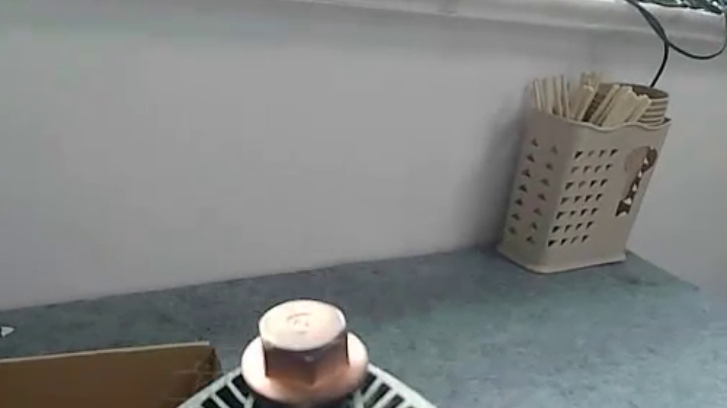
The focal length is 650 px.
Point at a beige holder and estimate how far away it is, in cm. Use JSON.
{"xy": [583, 174], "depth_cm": 68.7}
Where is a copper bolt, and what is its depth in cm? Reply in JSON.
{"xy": [303, 363], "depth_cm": 11.3}
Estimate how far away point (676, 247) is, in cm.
97.3
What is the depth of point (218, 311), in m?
0.538
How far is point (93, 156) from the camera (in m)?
0.482
